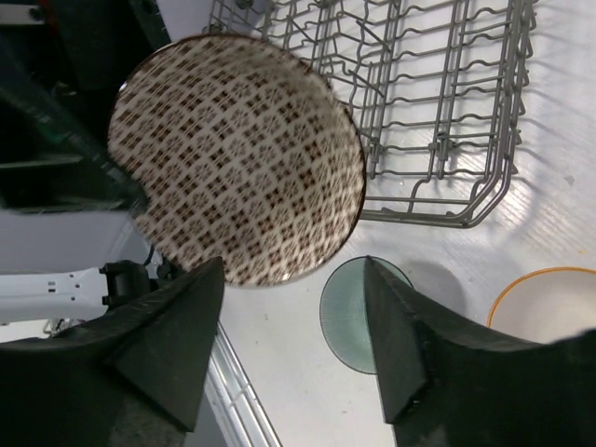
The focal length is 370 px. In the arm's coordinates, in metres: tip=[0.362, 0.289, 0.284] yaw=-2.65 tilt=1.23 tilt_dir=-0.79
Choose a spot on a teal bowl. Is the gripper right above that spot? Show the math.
Teal bowl: at (342, 311)
Where the gripper would land: (479, 293)
Gap right in the image ≈ -0.136 m
Gap up in the image ≈ -0.016 m
Image right, in the arm's axes = (cos(yaw), sin(yaw)) = (cos(-2.65), sin(-2.65)) = (-0.882, -0.472)
Image up, in the arm's axes = (-sin(yaw), cos(yaw)) = (0.472, -0.882)
Move = gap right × image right + gap up × image up = -0.136 × (-0.882, -0.472) + (-0.016) × (0.472, -0.882) = (0.112, 0.078) m
Target = tip + move = (0.362, 0.289) + (0.112, 0.078) = (0.474, 0.367) m
Length of the move = √(0.112² + 0.078²) = 0.136 m
Lined up (within 0.02 m)? 0.136 ≥ 0.02, so no
